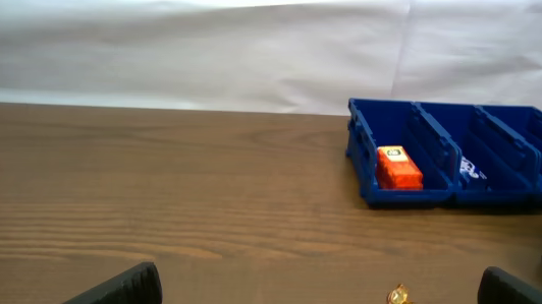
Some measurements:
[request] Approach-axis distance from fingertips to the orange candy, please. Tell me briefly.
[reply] Approximately 279 millimeters.
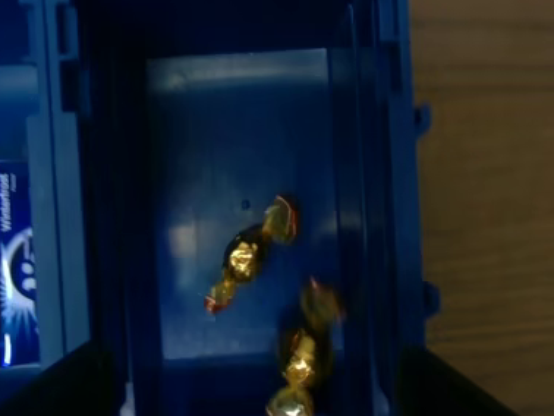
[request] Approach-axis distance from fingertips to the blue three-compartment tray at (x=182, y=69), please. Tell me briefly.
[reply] Approximately 137 millimeters.
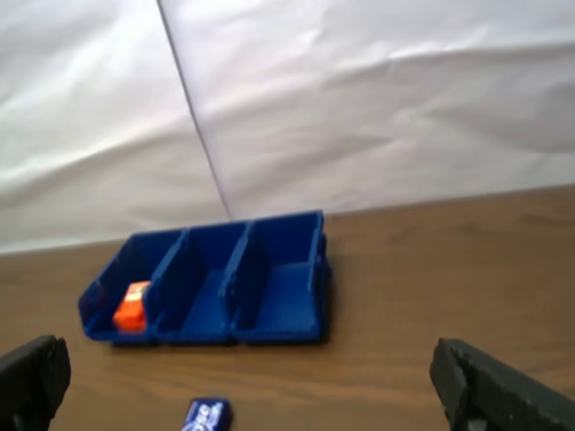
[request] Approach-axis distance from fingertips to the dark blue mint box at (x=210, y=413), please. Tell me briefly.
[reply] Approximately 158 millimeters.
